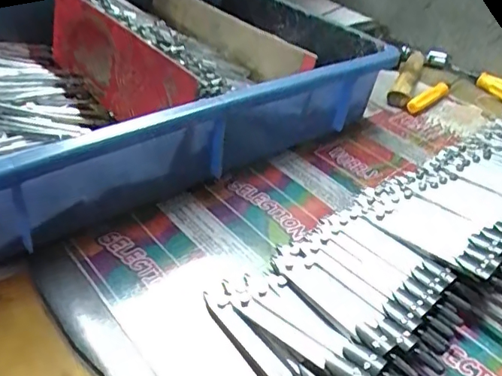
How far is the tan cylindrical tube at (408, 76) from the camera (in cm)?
59.0
